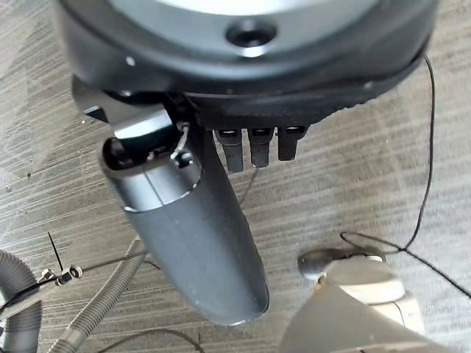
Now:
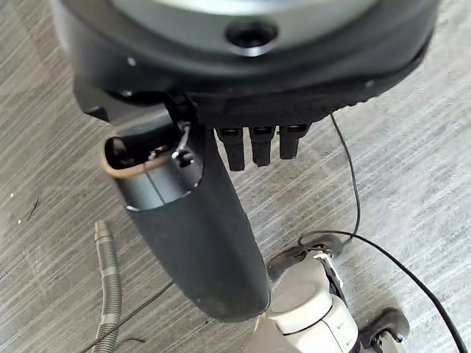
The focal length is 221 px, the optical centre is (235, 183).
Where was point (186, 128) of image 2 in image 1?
on the gripper
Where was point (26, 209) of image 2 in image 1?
hidden
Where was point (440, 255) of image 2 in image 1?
out of view
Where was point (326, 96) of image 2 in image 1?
on the gripper
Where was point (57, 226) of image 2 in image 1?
hidden
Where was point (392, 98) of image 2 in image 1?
out of view
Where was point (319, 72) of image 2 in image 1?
on the gripper
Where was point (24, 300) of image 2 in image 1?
[67, 193]
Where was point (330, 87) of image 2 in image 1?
on the gripper
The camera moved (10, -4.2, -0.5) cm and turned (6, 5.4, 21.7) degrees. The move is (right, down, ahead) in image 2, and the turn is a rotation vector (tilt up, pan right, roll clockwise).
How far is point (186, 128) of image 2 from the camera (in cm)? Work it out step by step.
Match in image 1: it moves with the camera, so can't triangulate
Depth ≈ 6.7 cm
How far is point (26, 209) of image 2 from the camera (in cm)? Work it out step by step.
Match in image 1: hidden, so can't triangulate
Depth ≈ 76.2 cm
